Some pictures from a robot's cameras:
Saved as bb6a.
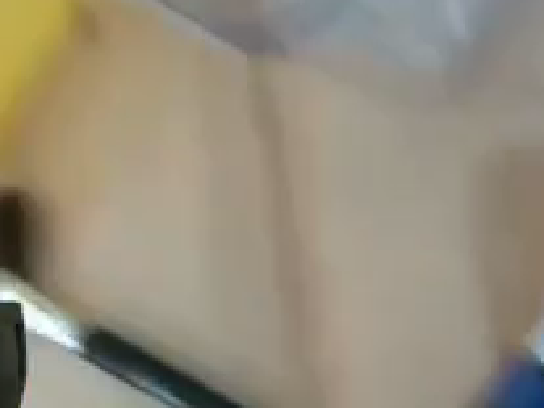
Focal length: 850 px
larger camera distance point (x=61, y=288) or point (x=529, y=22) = Point (x=61, y=288)
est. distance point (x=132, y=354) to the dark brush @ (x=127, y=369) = 0.5 cm
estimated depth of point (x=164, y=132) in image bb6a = 29.5 cm
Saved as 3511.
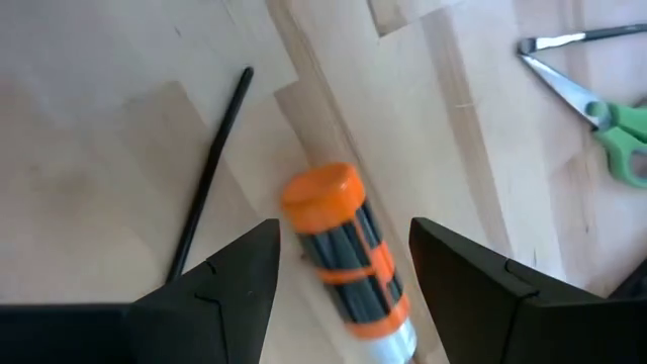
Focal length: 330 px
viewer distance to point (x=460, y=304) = 7.7 cm
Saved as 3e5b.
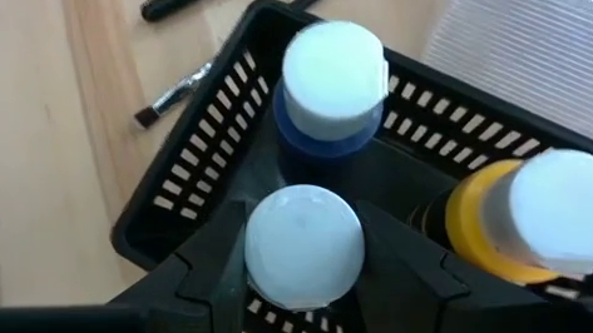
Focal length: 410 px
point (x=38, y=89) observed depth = 21.1 cm
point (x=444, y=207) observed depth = 13.9 cm
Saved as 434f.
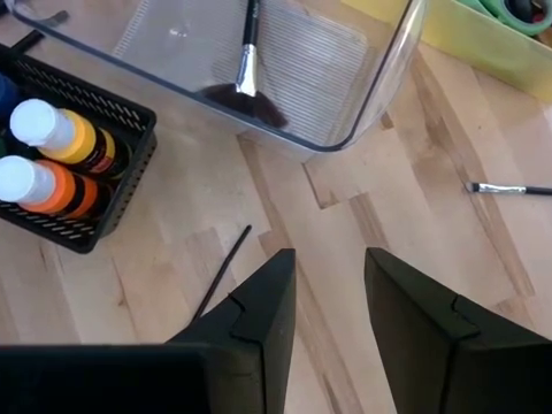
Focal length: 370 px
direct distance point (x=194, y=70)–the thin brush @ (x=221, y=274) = 17.8 cm
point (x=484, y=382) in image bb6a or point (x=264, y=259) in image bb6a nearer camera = Point (x=484, y=382) in image bb6a
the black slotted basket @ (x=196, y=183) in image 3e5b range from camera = 17.4 cm
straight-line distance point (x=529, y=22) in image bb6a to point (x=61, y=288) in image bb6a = 18.1 cm
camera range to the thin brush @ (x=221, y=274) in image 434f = 31.4 cm
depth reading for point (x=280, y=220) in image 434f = 31.8 cm
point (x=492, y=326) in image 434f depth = 6.0 cm
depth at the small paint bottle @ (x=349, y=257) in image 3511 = 13.5 cm
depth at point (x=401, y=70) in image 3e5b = 15.5 cm
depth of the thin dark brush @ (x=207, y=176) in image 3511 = 13.4 cm
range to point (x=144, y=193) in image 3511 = 12.7 cm
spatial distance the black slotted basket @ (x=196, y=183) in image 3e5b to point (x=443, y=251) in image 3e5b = 11.9 cm
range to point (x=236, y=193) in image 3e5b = 19.6 cm
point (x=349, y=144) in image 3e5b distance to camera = 11.8 cm
